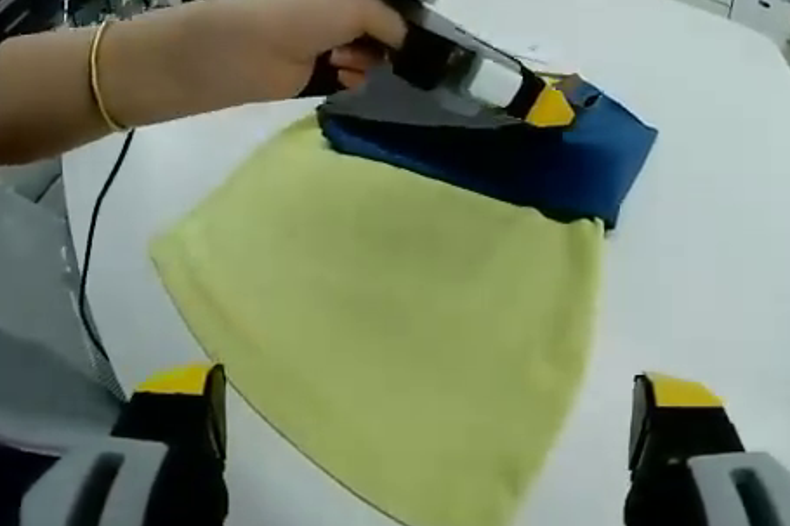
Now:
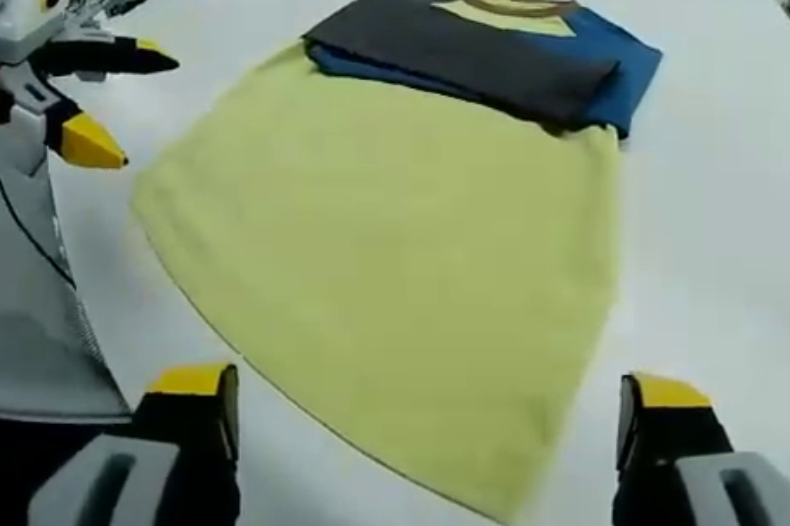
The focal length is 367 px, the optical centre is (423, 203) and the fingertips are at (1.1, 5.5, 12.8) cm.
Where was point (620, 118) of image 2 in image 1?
[608, 210]
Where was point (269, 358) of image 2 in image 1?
[276, 410]
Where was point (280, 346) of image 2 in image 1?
[285, 400]
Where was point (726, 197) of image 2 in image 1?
[705, 281]
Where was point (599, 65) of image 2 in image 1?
[593, 152]
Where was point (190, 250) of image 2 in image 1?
[205, 306]
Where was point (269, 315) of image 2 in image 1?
[278, 374]
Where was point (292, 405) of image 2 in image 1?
[295, 451]
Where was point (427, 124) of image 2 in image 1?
[427, 211]
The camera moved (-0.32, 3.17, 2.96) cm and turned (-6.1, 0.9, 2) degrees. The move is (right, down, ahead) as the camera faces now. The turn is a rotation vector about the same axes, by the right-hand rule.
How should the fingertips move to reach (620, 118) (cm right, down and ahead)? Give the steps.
In image 1: (608, 210)
Lens distortion: too large to triangulate
Estimated depth ≈ 22.1 cm
Right of the camera ≈ 13.5 cm
Down from the camera ≈ -5.8 cm
Offset = (right, down, depth) - fingertips = (13.5, -5.8, 22.1) - (1.1, 5.5, 12.8) = (12.4, -11.3, 9.3) cm
Between the fingers? no
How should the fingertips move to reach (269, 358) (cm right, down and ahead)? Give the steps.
In image 1: (276, 410)
Lens distortion: too large to triangulate
Estimated depth ≈ 16.4 cm
Right of the camera ≈ -7.9 cm
Down from the camera ≈ 7.9 cm
Offset = (right, down, depth) - fingertips = (-7.9, 7.9, 16.4) - (1.1, 5.5, 12.8) = (-9.0, 2.4, 3.6) cm
Between the fingers? no
